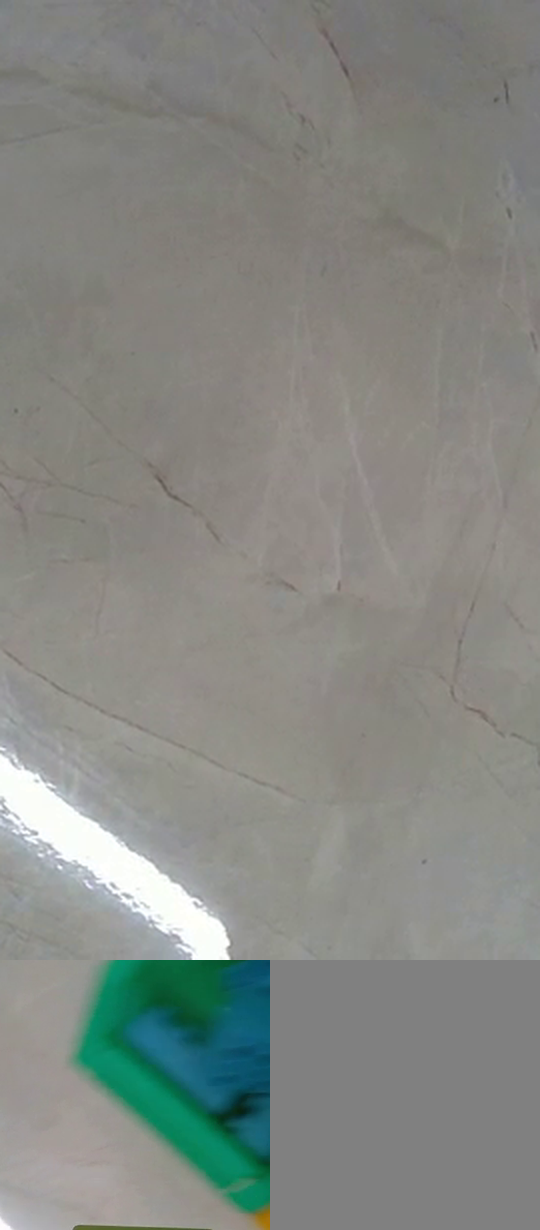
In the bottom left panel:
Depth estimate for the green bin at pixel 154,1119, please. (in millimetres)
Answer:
It's roughly 201 millimetres from the lens.
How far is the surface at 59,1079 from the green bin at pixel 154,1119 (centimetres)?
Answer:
approx 7.3 centimetres
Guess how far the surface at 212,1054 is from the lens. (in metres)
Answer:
0.198 metres from the camera.
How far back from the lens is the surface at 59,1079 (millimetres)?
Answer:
It's about 244 millimetres away.
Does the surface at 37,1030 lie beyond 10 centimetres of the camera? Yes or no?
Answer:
yes
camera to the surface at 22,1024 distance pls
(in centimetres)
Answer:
Around 24.9 centimetres.
